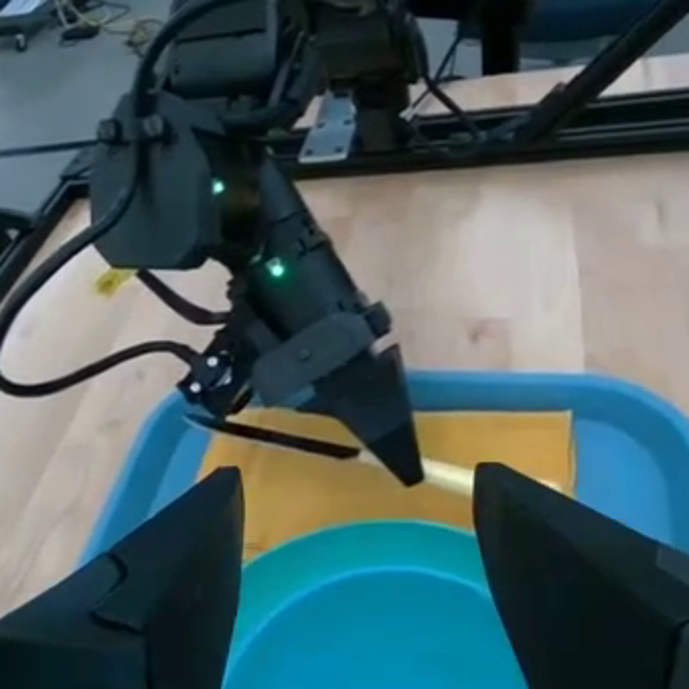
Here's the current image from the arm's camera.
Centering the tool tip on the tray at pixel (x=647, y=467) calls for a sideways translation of 19.5 centimetres to the right.
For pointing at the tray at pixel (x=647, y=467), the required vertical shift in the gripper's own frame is down.
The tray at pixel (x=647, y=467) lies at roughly 37.8 centimetres from the camera.
